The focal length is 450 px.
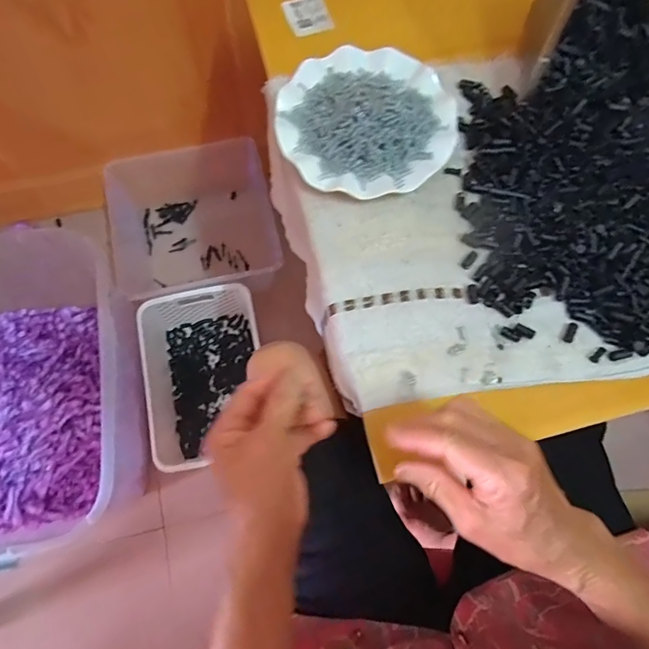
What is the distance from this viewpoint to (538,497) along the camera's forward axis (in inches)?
10.88

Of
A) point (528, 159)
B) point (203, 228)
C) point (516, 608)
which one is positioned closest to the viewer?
point (516, 608)

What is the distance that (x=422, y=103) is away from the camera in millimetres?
470

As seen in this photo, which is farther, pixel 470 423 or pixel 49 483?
pixel 49 483

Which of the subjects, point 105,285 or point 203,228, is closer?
point 105,285

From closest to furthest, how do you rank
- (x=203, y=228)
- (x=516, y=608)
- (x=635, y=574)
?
(x=635, y=574) < (x=516, y=608) < (x=203, y=228)

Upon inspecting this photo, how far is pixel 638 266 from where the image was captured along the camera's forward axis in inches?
16.24

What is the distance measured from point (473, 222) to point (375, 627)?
0.387 metres

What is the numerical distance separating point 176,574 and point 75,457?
0.276 meters

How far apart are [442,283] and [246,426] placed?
23.0 cm

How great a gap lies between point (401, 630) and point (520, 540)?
0.179 m

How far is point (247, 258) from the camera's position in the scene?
96.6cm

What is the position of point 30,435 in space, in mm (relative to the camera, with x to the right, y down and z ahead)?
(-487, 184, 747)

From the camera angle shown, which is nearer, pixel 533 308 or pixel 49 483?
pixel 533 308

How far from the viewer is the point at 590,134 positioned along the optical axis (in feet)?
1.452

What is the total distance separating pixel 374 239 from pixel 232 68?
50.9 centimetres

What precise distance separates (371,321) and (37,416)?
0.635m

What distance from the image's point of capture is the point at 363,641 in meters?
0.388

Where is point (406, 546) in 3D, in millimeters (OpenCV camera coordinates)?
(91, 248, 503)

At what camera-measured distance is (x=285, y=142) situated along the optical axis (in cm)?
45.4

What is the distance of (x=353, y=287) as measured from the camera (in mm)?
433

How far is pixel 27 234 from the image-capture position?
0.900 m

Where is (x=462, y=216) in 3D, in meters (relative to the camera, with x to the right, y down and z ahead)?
(0.140, -0.110, 0.459)
